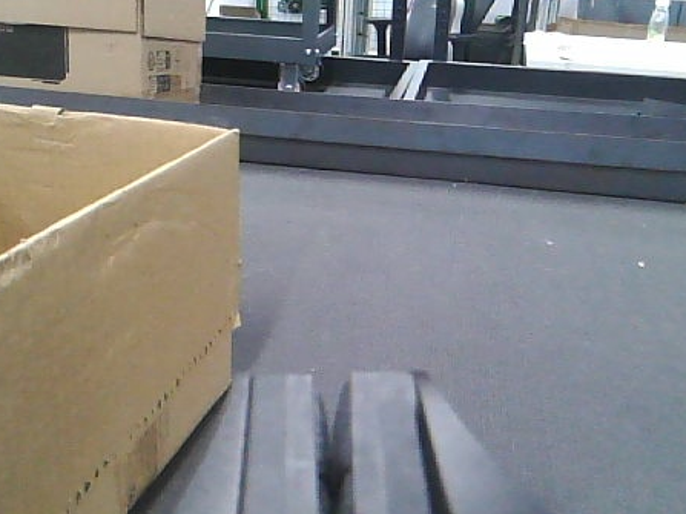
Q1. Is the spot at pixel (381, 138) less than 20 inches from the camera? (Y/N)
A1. N.

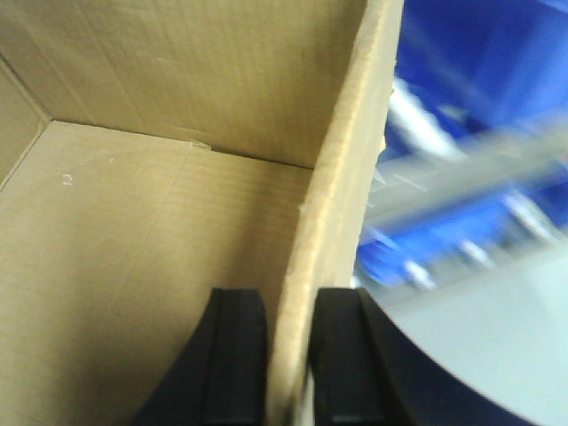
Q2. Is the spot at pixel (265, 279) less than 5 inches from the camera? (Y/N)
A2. N.

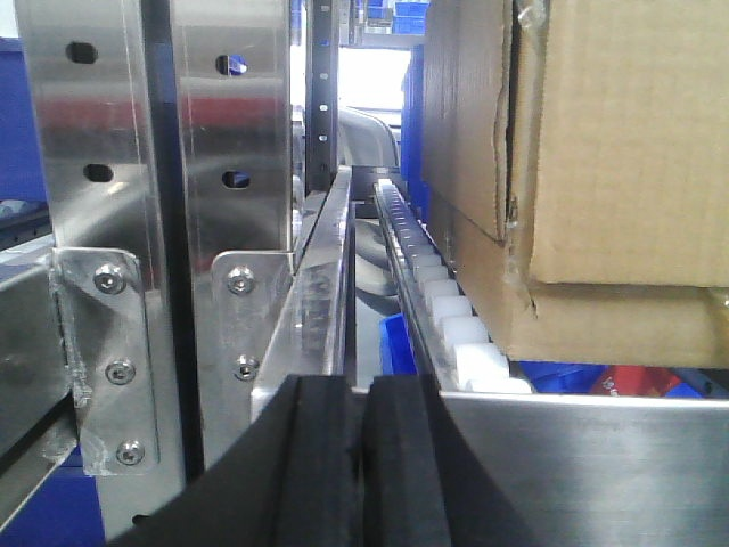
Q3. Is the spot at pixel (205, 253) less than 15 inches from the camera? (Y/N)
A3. Y.

